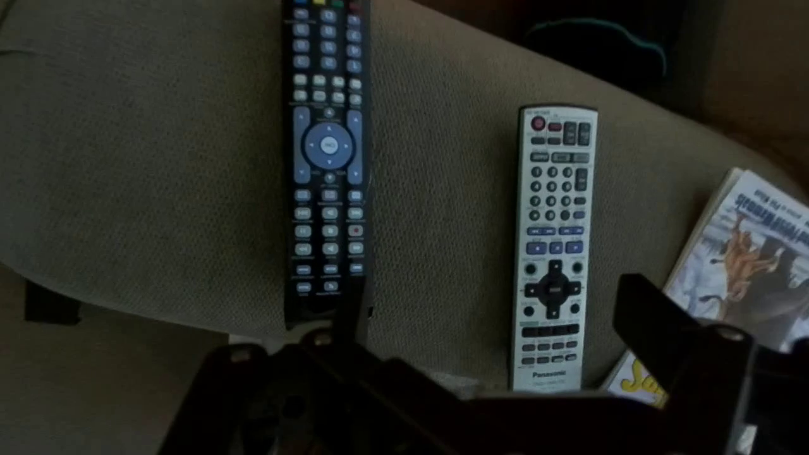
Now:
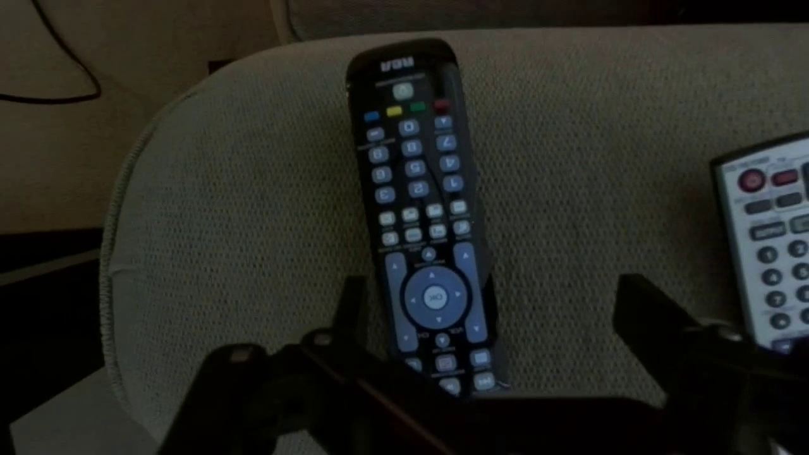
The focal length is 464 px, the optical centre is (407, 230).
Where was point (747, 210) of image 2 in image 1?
[532, 141]
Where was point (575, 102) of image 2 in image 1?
[447, 54]
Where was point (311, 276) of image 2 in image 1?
[220, 107]
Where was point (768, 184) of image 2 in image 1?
[546, 128]
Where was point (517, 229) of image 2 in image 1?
[391, 122]
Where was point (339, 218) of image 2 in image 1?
[256, 69]
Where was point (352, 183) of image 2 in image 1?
[273, 48]
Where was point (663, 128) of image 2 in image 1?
[497, 90]
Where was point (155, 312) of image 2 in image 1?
[45, 99]
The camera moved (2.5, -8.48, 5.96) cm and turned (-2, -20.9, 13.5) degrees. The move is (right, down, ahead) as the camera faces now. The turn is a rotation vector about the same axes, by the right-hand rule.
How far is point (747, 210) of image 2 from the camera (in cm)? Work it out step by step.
Match in image 1: (532, 141)
Lens distortion: small
Corrected for the turn = (532, 141) rotated by (2, 20.9, -13.5) degrees = (710, 52)
Disparity in y = 52 − 210 = -158 px
Pixels from centre = 52 − 230 = -178 px
Depth = (focal length × move down − pixels from centre × move ahead) / disparity = (464 × (-8.48) − (-178) × 5.96) / (-158) = (-3934.72 − (-1060.88)) / (-158) = -2873.84 / (-158) = 18.2 cm
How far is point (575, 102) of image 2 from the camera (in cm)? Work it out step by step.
Match in image 1: (447, 54)
Lens distortion: small
Corrected for the turn = (447, 54) rotated by (2, 20.9, -13.5) degrees = (580, -8)
Disparity in y = -8 − 102 = -110 px
Pixels from centre = -8 − 230 = -238 px
Depth = (focal length × move down − pixels from centre × move ahead) / disparity = (464 × (-8.48) − (-238) × 5.96) / (-110) = (-3934.72 − (-1418.48)) / (-110) = -2516.24 / (-110) = 22.9 cm
